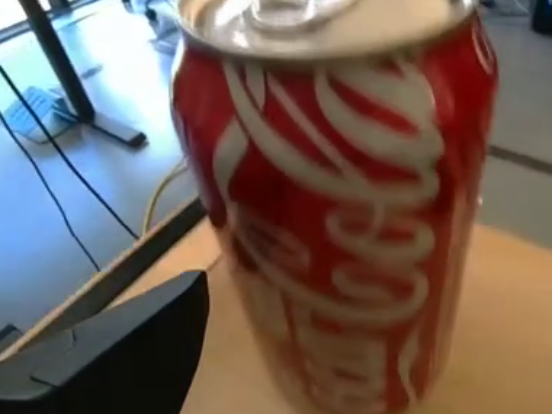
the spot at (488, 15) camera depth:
8.6 ft
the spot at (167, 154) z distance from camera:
7.0 ft
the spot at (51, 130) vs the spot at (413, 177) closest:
The spot at (413, 177)
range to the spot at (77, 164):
7.2 ft
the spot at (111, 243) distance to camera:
6.0 ft
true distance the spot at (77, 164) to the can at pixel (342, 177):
7.5 ft
